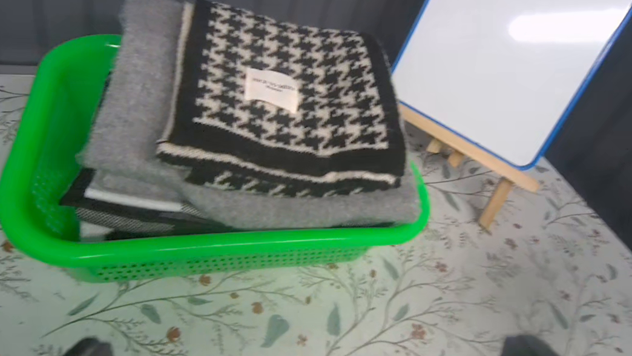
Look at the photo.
Tell me the width of the houndstooth scarf at (324, 150) in the real world. -> Close to 7.4 inches.
What is the true 3D distance from the green basket at (42, 167) to the houndstooth scarf at (324, 150)? -> That's roughly 9.3 inches.
